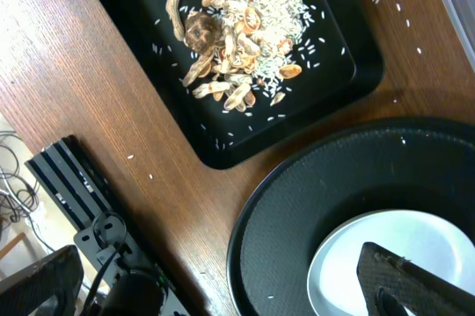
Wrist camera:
Input: Along the approach direction, how far is the plate at x=420, y=236 past the fingertips?
Output: around 7.0 inches
Input: Looking at the image, does the plate at x=420, y=236 sit to the right of the end effector?
Output: yes
